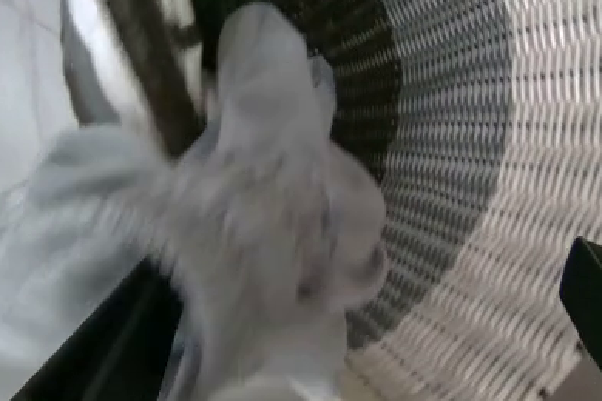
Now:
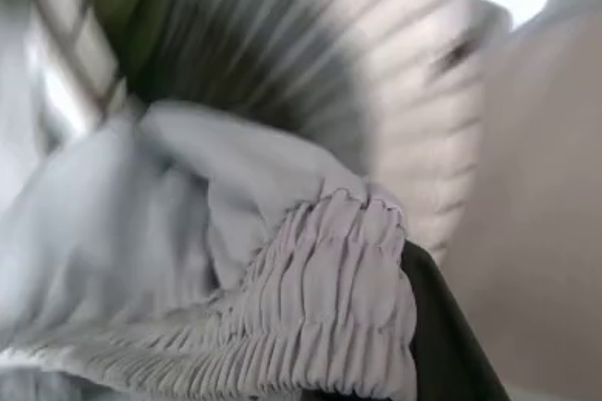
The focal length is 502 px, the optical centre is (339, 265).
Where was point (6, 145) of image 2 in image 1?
[18, 54]
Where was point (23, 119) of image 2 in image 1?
[46, 23]
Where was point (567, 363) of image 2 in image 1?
out of view
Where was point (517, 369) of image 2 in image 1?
out of view
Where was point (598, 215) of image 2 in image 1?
out of view
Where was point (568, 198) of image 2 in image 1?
out of view
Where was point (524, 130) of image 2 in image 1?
out of view
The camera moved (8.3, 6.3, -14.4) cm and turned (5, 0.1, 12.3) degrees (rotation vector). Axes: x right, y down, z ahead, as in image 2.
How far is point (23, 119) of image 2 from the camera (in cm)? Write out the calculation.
Match in image 1: (46, 23)
Lens distortion: small
Without the rotation = (46, 23) rotated by (-5, -0.1, -12.3) degrees = (15, 139)
Disparity in y = 139 − 119 = 20 px
Pixels from centre = 139 − 265 = -126 px
Depth = (focal length × move down − pixels from centre × move ahead) / disparity = (502 × 6.3 − (-126) × (-14.4)) / 20 = (3162.6 − 1814.4) / 20 = 1348.2 / 20 = 67.4 cm
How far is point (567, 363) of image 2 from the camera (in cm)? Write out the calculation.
Match in image 1: out of view, so can't triangulate
Depth ≈ 84.5 cm
